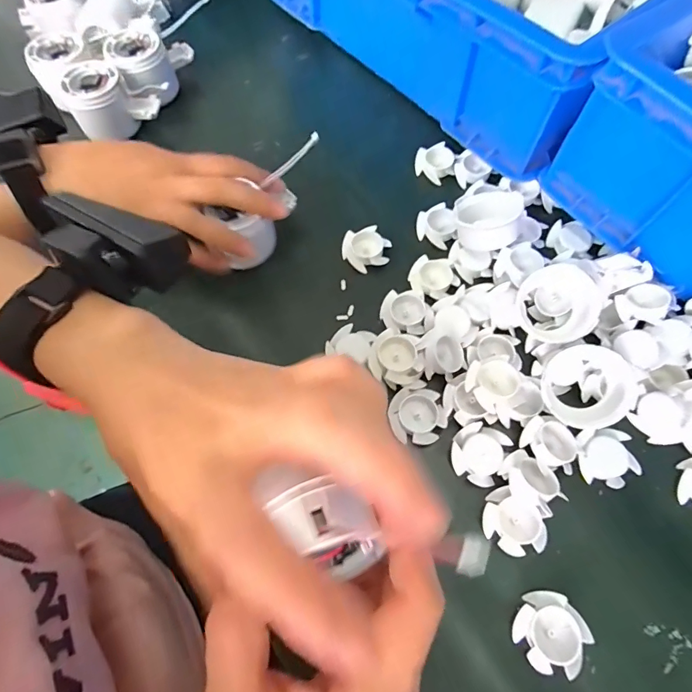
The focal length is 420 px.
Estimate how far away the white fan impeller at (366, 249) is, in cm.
37.0
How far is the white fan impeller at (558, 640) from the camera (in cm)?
25.0
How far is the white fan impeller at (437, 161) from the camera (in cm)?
41.0
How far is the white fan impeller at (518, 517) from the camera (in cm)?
27.5
